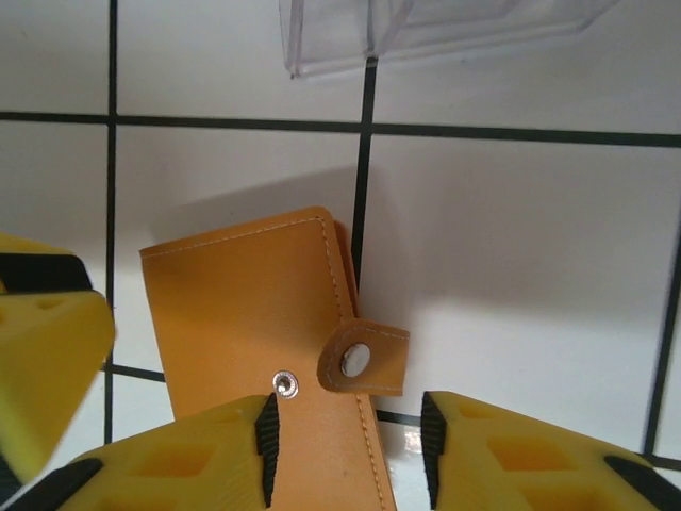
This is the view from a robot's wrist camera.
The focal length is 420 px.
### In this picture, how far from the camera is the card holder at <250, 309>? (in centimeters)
The camera is 13.4 cm from the card holder at <250, 309>.

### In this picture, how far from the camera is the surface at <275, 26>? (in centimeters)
The camera is 14.5 cm from the surface at <275, 26>.

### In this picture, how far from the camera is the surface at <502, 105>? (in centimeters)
The camera is 13.3 cm from the surface at <502, 105>.

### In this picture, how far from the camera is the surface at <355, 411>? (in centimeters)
The camera is 12.7 cm from the surface at <355, 411>.

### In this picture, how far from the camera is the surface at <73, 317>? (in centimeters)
The camera is 9.8 cm from the surface at <73, 317>.

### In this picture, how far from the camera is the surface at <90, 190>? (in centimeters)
The camera is 16.7 cm from the surface at <90, 190>.

